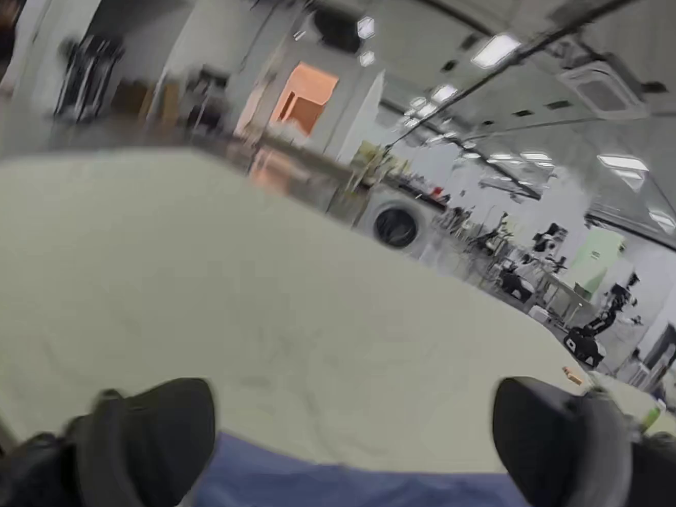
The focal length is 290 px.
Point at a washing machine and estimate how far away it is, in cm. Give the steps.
Pixel: (397, 218)
Edge pixels: (367, 204), (434, 234)
Span in pixels = √((434 − 367)² + (234 − 204)²) = 73 px
Real span ≈ 60.8 cm
Distance = focal length × real span / span in pixels = 290 × 60.8 / 73 = 241.5 cm
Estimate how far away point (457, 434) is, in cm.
38.3
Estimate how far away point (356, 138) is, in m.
7.576
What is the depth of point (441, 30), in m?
6.562
